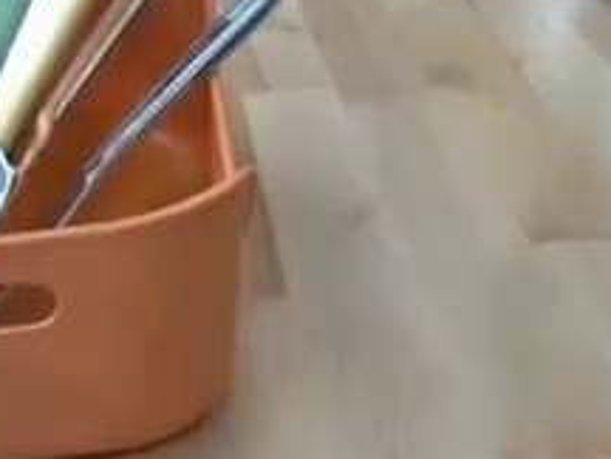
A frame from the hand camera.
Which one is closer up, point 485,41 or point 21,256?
Point 21,256.

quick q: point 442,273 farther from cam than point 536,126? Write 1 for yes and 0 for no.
0

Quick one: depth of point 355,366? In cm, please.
27.0 centimetres.

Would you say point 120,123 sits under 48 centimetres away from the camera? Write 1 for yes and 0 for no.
1

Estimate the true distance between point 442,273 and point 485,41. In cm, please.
20.4 centimetres.

